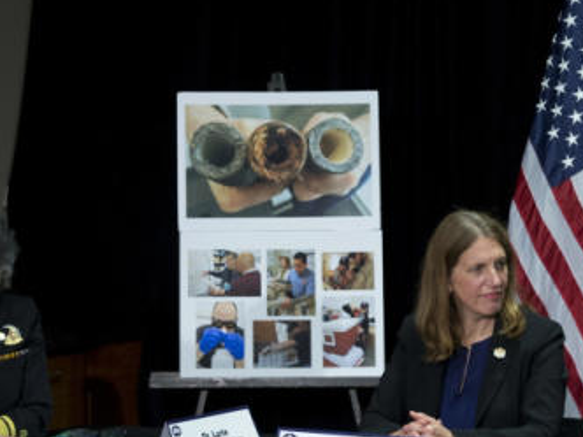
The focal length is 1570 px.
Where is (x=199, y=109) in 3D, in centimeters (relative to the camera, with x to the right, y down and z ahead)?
(-30, -36, 521)

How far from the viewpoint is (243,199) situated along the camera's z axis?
5176 mm

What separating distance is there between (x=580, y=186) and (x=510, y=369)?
1.72 m

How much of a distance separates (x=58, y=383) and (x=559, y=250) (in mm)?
1987

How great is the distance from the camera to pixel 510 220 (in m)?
5.39

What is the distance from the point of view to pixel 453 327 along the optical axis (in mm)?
3715

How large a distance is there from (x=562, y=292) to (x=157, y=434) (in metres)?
1.92

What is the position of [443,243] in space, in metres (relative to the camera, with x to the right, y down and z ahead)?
(0.36, 0.06, 3.66)

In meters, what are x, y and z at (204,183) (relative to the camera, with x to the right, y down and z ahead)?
(-0.28, -0.11, 5.19)

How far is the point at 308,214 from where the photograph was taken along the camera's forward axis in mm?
5148

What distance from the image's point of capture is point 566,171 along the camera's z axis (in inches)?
207

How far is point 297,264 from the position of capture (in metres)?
5.13

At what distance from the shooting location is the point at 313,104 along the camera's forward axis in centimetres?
521

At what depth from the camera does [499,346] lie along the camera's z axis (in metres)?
3.67

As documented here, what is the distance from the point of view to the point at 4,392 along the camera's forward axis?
3868 mm
